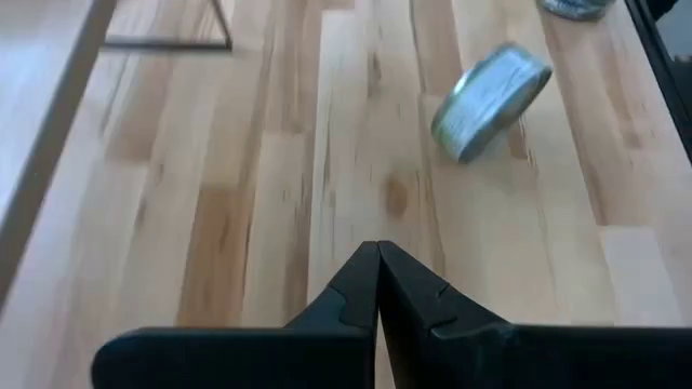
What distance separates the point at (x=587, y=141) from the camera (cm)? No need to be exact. 30 cm
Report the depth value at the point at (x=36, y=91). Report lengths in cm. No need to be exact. 13 cm
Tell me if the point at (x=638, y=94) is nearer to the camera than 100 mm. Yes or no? no
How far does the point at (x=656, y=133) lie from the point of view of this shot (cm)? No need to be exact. 30 cm
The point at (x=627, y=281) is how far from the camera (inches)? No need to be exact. 10 in
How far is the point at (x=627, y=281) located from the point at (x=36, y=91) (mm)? 356 mm
